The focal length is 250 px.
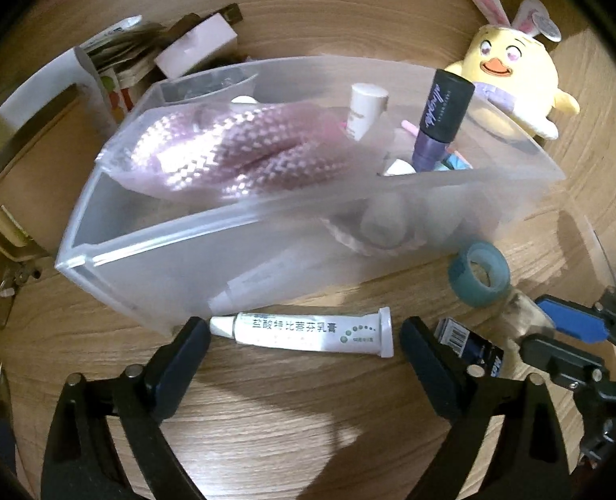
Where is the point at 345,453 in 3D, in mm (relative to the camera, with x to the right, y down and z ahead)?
(17, 92, 82)

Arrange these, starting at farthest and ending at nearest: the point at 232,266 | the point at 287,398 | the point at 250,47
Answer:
the point at 250,47
the point at 287,398
the point at 232,266

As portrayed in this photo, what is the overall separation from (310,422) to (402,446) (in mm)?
47

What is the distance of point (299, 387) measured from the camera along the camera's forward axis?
100 millimetres

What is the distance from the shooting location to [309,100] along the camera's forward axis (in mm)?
179

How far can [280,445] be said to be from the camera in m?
0.08

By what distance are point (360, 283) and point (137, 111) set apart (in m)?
0.16

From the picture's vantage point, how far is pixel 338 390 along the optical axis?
0.326 feet

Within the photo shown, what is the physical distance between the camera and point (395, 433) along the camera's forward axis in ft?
0.28

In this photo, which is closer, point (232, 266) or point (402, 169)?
point (232, 266)

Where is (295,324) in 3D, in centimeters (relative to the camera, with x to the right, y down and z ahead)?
(-0.6, 3.2, 10.4)

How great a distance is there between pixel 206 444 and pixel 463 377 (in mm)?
113

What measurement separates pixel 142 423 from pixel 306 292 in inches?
3.66

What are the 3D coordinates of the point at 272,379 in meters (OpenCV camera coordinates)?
(-0.016, 0.060, 0.102)

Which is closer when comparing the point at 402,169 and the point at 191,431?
the point at 191,431

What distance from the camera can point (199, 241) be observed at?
0.06 metres

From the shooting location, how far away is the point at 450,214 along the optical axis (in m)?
0.09

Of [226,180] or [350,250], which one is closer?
[226,180]

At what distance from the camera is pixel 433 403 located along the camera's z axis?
69 millimetres

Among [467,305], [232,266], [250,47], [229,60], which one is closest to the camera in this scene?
[232,266]

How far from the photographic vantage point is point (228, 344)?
111 mm

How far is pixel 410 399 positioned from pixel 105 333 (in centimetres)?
17.6

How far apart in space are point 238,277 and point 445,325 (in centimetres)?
10.3
